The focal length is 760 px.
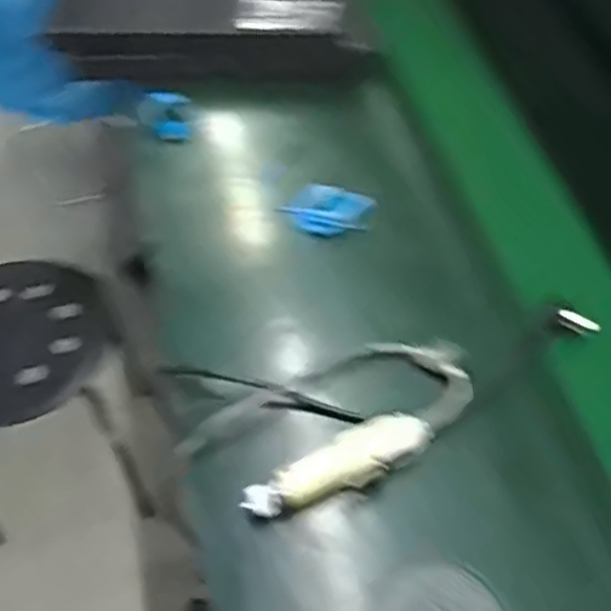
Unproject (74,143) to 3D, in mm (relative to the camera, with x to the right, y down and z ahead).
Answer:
(-642, -450, 2092)

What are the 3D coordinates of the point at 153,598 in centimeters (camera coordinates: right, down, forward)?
(-26.1, 50.2, 131.7)

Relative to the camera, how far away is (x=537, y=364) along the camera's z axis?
79.8cm

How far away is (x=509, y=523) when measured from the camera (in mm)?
750

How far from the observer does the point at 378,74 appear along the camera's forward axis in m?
1.040

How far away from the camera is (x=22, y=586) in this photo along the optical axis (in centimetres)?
141.0

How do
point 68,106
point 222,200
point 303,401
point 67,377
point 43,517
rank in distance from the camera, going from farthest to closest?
1. point 68,106
2. point 43,517
3. point 67,377
4. point 222,200
5. point 303,401

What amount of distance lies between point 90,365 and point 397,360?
1.765ft

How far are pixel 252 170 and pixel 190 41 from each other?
222 millimetres

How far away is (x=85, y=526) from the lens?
4.720 ft

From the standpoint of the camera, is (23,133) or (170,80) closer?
(170,80)

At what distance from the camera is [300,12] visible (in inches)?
42.94

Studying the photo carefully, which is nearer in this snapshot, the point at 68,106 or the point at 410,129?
the point at 410,129

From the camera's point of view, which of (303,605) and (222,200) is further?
(222,200)

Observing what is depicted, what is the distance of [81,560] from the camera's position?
1407 millimetres

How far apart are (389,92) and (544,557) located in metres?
0.625

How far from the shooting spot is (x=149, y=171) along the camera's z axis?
41.72 inches

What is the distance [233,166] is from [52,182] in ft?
4.251

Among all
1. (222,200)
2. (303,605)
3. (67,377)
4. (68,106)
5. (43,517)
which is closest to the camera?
(303,605)

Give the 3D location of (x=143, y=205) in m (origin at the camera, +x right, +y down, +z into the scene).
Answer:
(-0.222, -0.137, 1.035)

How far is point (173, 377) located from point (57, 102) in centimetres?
135.1

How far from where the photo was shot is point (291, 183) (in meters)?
0.997

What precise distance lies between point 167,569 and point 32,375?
17.25 inches
